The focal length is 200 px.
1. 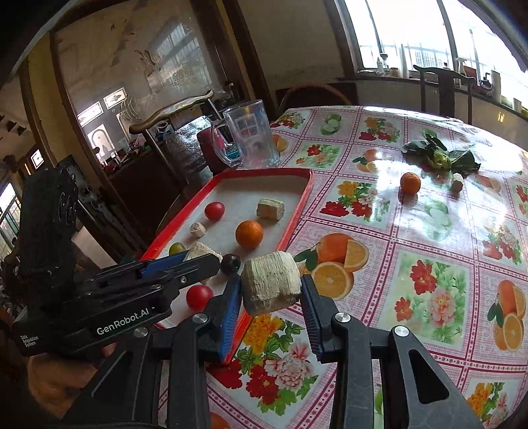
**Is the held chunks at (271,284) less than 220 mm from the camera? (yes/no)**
Yes

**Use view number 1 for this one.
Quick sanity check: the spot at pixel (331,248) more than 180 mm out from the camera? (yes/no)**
Yes

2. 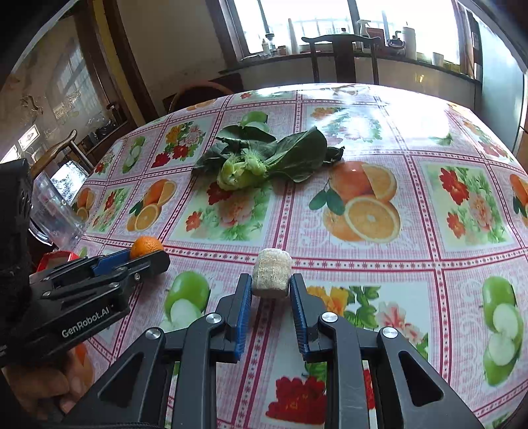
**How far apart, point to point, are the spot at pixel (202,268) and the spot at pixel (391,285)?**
Approx. 142 mm

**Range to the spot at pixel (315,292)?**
Approx. 124 mm

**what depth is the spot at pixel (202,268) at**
Approx. 155 mm

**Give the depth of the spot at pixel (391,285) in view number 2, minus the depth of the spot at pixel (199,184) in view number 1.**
-449 mm

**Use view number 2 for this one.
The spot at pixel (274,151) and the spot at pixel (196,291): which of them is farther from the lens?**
The spot at pixel (274,151)

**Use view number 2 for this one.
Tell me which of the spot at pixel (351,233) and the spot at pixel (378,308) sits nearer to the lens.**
The spot at pixel (378,308)

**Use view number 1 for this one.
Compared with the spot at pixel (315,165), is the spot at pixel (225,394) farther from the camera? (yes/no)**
No

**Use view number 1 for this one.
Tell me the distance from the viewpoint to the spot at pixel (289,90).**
Approx. 1563 mm

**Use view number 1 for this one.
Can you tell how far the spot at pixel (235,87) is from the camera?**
Approx. 1359 mm

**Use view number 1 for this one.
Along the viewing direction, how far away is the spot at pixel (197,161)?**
Approx. 759 mm

